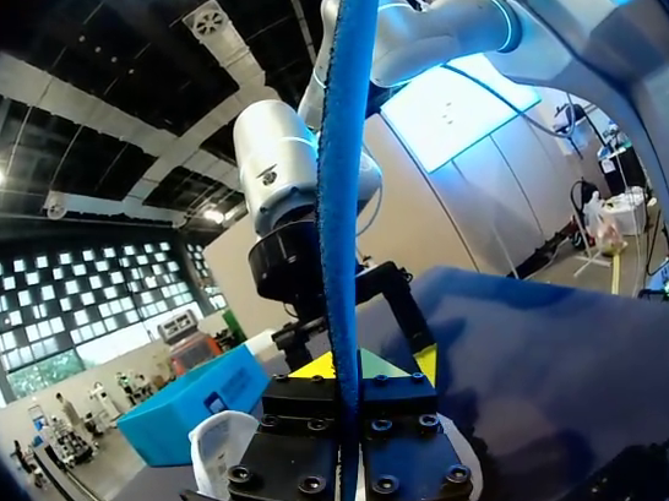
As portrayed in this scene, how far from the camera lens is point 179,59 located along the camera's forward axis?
2828 millimetres

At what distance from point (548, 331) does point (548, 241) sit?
7.807ft

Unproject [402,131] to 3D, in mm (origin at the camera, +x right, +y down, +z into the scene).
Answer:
(515, -922, 1806)

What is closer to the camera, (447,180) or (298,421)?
(298,421)

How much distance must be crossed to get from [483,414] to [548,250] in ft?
7.972

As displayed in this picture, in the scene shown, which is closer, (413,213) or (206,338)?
(413,213)

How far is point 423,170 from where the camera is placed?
1980mm

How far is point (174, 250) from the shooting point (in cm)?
746.3

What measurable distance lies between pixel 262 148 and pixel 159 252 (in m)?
9.037

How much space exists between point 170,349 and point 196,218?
549.2 cm

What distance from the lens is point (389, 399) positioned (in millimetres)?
70

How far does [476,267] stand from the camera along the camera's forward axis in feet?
6.361

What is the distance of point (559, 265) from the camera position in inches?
60.67

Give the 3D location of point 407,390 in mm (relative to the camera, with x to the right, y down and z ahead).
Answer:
(23, 46, 73)

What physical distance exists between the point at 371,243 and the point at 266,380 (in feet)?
5.256

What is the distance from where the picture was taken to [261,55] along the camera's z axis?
3.622 meters

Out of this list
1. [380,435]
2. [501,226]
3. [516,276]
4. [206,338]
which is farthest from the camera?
[206,338]

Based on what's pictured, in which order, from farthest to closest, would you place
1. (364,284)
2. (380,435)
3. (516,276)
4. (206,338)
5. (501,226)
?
1. (206,338)
2. (501,226)
3. (516,276)
4. (364,284)
5. (380,435)

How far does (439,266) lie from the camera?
0.883 m

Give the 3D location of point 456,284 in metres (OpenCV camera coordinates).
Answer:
(0.305, 0.087, 0.596)

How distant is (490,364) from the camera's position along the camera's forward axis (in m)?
0.246

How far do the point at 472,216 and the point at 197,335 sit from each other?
364.5 cm

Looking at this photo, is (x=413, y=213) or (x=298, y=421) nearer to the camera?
(x=298, y=421)
